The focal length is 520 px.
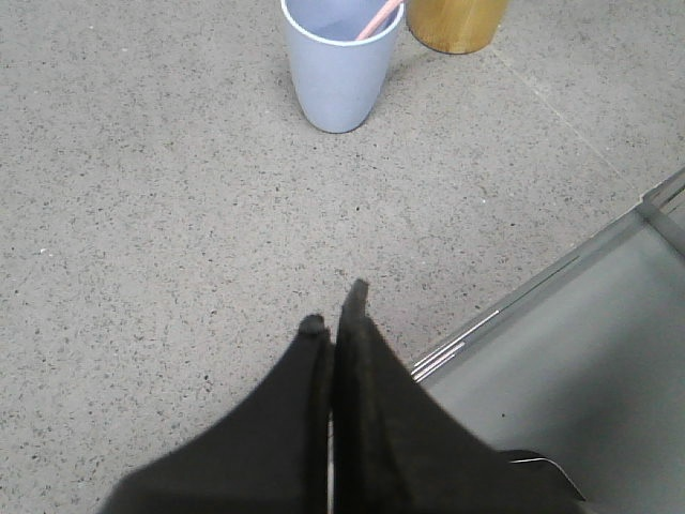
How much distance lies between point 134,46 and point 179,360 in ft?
0.904

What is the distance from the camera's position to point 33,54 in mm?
439

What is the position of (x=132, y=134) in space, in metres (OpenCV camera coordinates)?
(-0.163, -0.076, 0.408)

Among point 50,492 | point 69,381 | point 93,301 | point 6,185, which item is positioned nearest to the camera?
point 50,492

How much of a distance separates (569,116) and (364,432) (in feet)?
1.402

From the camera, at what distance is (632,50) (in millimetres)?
477

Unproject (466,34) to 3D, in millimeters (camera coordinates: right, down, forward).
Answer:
(103, -166, 442)

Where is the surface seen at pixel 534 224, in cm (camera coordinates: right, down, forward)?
(14.2, -0.7, 39.1)

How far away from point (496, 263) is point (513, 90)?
0.164m

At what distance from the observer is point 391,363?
0.091 meters

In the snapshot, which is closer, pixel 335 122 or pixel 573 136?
pixel 335 122

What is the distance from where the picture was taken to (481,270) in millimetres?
373

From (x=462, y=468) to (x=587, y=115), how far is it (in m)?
0.441

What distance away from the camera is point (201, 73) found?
1.442 feet

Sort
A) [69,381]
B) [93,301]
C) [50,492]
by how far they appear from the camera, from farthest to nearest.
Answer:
[93,301] > [69,381] > [50,492]

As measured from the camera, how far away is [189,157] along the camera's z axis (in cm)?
40.1

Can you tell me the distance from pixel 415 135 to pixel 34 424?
12.83 inches

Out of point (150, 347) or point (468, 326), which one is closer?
point (150, 347)

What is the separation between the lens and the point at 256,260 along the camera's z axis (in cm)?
36.6

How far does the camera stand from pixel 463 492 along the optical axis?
5.6 centimetres

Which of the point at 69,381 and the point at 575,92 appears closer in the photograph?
the point at 69,381

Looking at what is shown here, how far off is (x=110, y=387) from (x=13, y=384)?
0.058m

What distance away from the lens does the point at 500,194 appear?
0.400 metres
